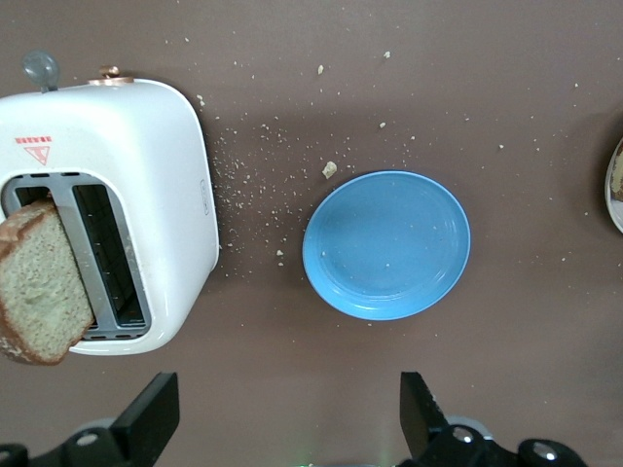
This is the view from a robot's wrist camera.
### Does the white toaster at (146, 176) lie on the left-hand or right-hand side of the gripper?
Left

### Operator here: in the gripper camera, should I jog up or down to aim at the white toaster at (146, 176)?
Up

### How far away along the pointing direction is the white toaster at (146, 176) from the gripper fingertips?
4.7 in

